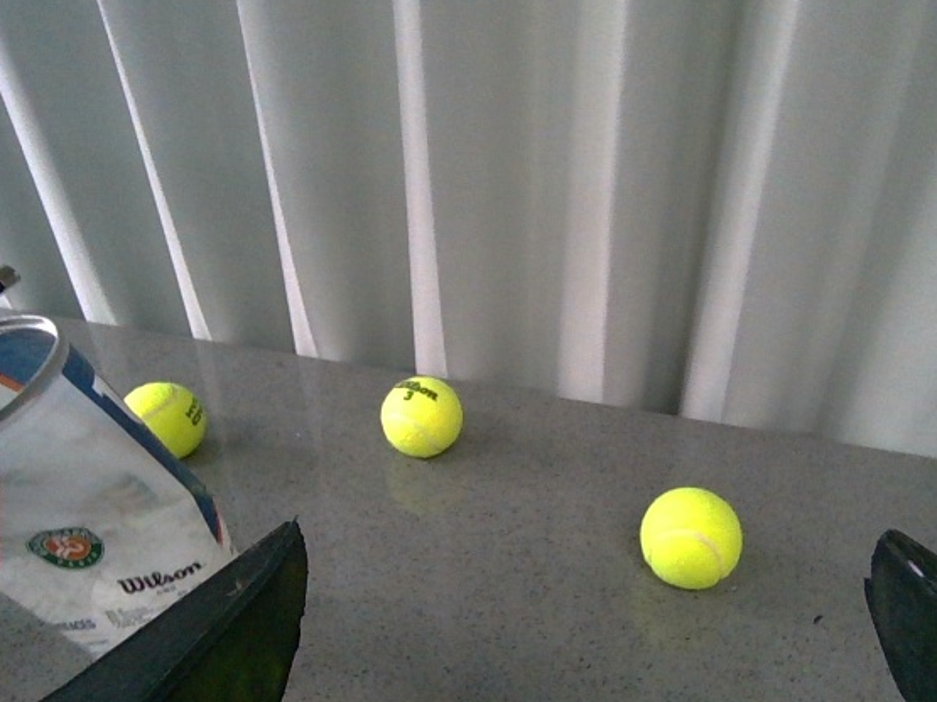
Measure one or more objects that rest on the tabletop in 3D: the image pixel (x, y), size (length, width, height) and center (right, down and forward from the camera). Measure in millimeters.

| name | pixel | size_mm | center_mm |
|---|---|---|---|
| yellow tennis ball | [689, 537] | [62, 42, 63] | [146, 134, 433] |

